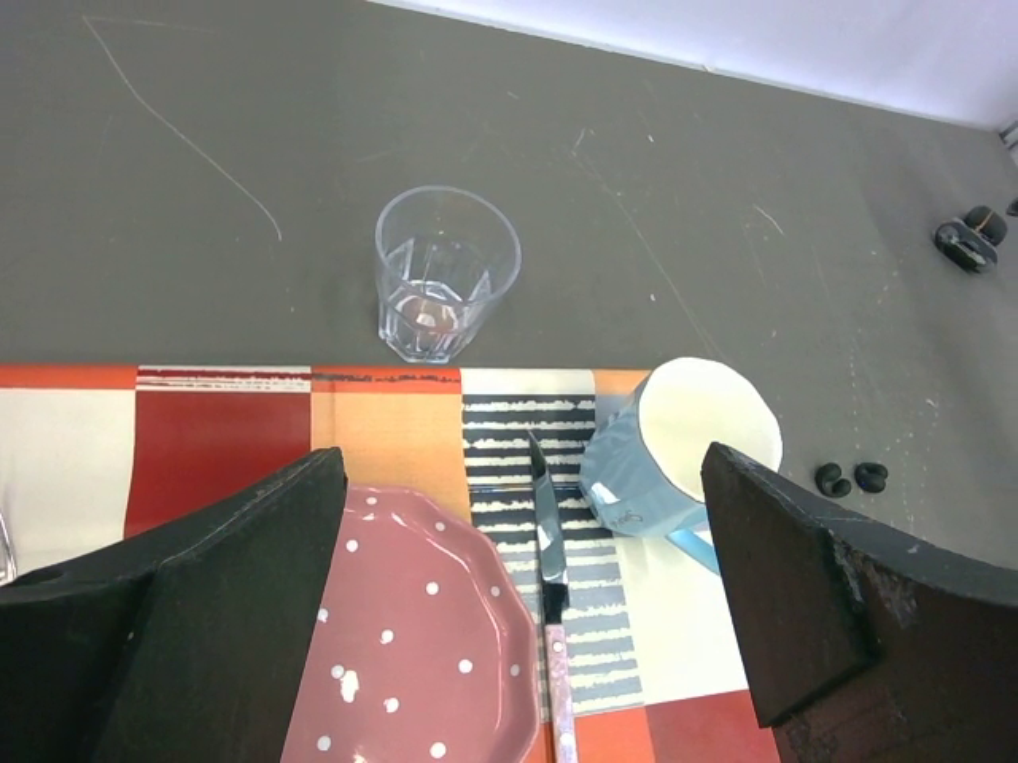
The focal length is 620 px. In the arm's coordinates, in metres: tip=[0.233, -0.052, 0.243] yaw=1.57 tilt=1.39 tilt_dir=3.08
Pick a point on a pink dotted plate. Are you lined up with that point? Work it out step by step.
Pink dotted plate: at (422, 655)
Spot straight below the gripper: (405, 608)
Offset right in the image ≈ 0.011 m
Offset up in the image ≈ -0.023 m
Image right, in the arm's axes = (cos(yaw), sin(yaw)) = (cos(1.57), sin(1.57)) = (0.001, 1.000)
Image up, in the arm's axes = (-sin(yaw), cos(yaw)) = (-1.000, 0.001)
Move = offset right × image right + offset up × image up = 0.011 × (0.001, 1.000) + (-0.023) × (-1.000, 0.001) = (0.023, 0.011) m
Goal = tip + move = (0.233, -0.052) + (0.023, 0.011) = (0.256, -0.041) m
Distance to move = √(0.023² + 0.011²) = 0.025 m
Lined up (within 0.02 m)? 0.025 ≥ 0.02, so no
